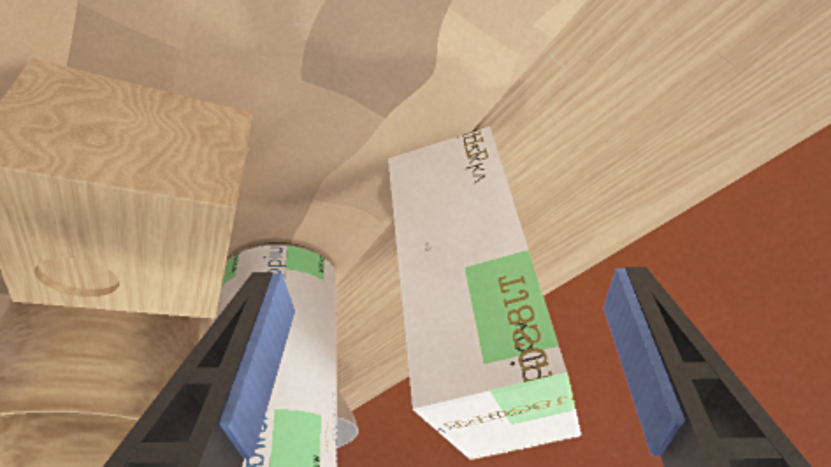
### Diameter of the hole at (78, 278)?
22 millimetres

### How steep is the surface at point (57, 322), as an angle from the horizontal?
85°

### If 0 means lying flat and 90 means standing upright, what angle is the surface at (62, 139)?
90°

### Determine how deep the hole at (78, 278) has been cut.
3 millimetres

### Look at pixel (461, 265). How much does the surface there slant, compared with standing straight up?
0°

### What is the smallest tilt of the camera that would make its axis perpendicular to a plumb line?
38°

